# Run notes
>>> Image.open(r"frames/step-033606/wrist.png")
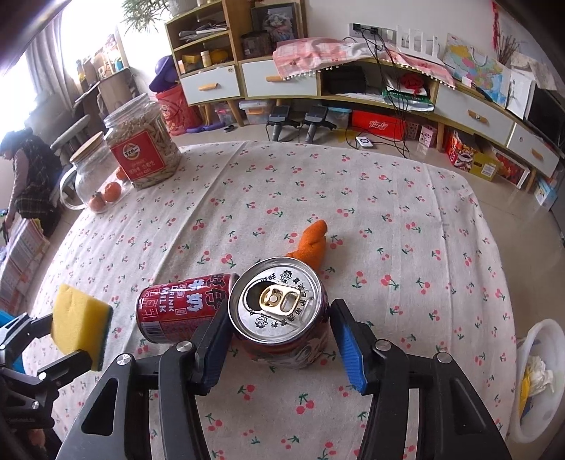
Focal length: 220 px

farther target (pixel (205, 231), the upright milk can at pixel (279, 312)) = pixel (205, 231)
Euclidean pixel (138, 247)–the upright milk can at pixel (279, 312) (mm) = 228
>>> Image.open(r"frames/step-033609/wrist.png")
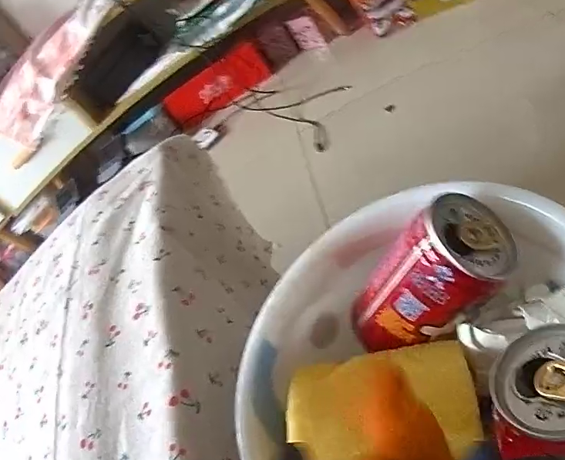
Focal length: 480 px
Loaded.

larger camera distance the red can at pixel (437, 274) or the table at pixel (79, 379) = table
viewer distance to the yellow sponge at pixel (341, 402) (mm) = 204
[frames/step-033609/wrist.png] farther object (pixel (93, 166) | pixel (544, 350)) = pixel (93, 166)
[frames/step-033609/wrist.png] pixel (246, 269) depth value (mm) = 434
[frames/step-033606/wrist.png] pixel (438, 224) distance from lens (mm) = 205
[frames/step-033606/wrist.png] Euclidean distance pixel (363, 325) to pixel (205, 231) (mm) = 199
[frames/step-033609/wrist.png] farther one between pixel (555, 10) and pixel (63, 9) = pixel (63, 9)
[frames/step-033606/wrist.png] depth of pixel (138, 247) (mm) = 232
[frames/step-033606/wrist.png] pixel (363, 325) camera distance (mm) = 91
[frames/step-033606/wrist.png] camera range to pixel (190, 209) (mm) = 254
